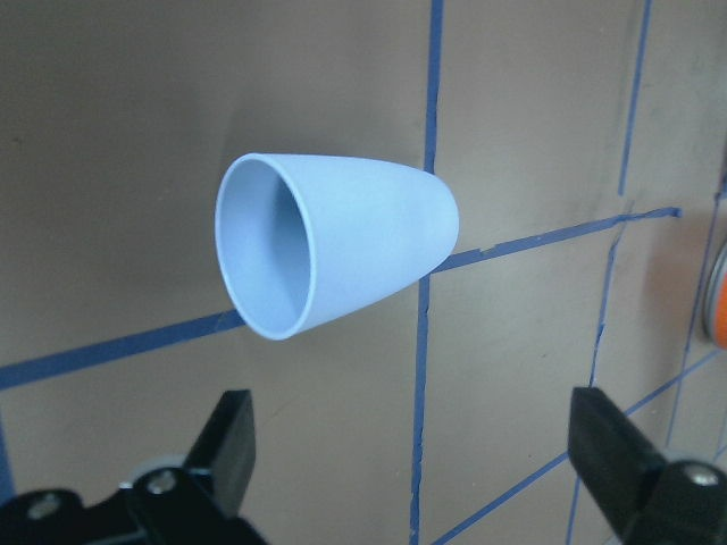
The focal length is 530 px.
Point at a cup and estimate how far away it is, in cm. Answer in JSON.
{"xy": [322, 235], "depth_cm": 20.7}
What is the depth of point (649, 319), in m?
0.593
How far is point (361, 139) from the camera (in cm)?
29.7
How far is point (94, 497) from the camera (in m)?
0.251
